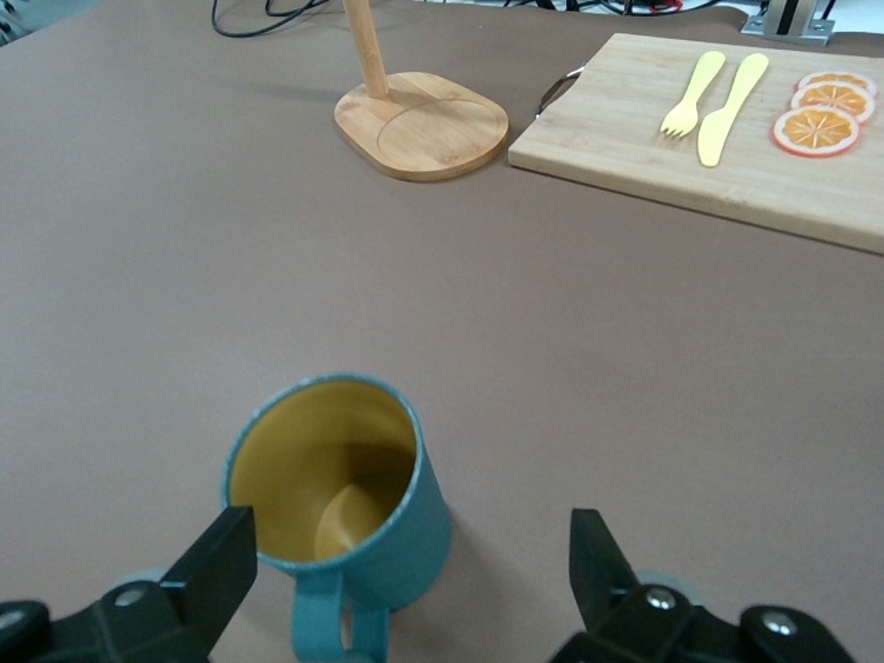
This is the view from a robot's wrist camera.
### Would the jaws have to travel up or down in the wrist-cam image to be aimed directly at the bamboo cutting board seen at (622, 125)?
up

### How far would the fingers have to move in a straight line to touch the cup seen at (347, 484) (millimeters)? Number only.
147

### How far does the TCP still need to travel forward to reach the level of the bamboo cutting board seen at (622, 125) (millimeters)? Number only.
322

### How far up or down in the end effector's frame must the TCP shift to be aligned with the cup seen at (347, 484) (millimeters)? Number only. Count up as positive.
-33

